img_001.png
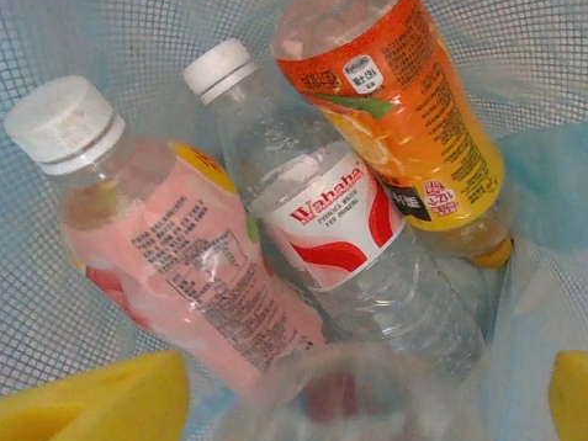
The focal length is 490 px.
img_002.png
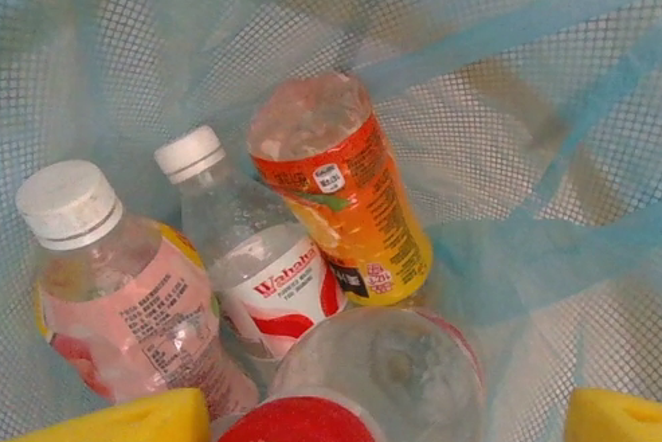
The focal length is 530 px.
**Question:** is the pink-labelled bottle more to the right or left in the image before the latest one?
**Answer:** Left.

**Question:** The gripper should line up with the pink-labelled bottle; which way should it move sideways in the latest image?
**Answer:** Left.

